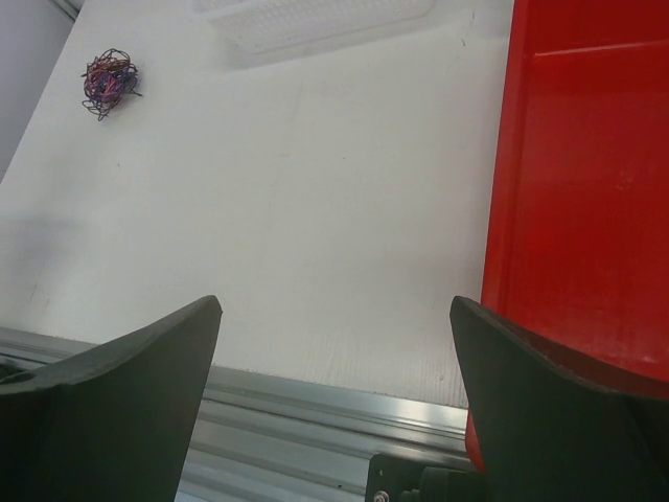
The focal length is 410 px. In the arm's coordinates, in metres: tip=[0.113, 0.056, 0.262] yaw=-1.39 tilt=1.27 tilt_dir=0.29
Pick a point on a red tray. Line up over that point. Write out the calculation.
Red tray: pixel (577, 258)
Spot straight below the gripper: (434, 365)
Offset right in the picture ~ 0.135 m
Offset up in the picture ~ 0.085 m
Picture right, in the arm's axes = (cos(yaw), sin(yaw)) = (cos(-1.39), sin(-1.39)) = (0.180, -0.984)
Picture up, in the arm's axes = (-sin(yaw), cos(yaw)) = (0.984, 0.180)
Move = offset right * picture right + offset up * picture up = 0.135 * (0.180, -0.984) + 0.085 * (0.984, 0.180) = (0.108, -0.118) m
New position = tip + move = (0.113, 0.056) + (0.108, -0.118) = (0.221, -0.062) m
Length of the move = sqrt(0.108**2 + (-0.118)**2) = 0.160 m
Lined up already (within 0.02 m)? 0.160 >= 0.02, so no
